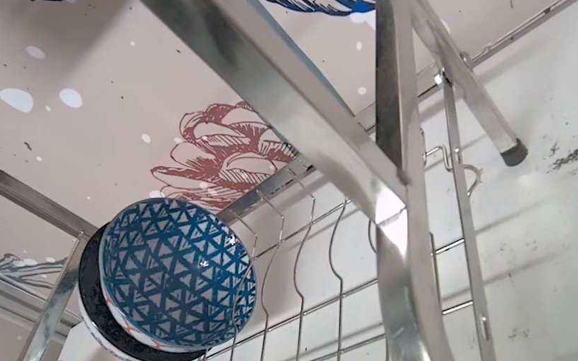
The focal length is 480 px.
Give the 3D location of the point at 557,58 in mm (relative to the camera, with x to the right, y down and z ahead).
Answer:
(199, -83, 349)

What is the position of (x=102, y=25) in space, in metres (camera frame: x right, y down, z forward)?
(-0.175, -0.135, 0.513)

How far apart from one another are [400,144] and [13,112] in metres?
0.559

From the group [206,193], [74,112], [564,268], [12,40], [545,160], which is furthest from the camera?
[206,193]

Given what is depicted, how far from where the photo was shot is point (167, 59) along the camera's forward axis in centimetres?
52.5

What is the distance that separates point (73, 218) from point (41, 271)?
43.3 centimetres

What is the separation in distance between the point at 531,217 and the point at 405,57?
0.497 feet

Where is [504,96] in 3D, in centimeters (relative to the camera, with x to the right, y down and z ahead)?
(16.8, -6.0, 36.6)

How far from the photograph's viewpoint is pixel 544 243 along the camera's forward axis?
0.265 metres

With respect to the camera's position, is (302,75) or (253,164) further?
(253,164)

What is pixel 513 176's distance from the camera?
31.2cm

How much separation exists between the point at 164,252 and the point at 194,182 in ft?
0.742

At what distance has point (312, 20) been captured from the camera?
47.2 cm

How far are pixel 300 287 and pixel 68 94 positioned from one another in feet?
1.108

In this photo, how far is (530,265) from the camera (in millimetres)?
262

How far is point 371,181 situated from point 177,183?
1.715ft

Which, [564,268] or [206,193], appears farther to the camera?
[206,193]

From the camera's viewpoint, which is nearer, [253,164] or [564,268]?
[564,268]

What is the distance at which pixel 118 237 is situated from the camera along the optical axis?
359 millimetres

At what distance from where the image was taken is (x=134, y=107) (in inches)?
22.34

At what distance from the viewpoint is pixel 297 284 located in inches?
16.56

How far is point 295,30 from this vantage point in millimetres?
480

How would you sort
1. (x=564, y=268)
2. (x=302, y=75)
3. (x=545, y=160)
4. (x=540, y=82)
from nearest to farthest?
(x=302, y=75) < (x=564, y=268) < (x=545, y=160) < (x=540, y=82)
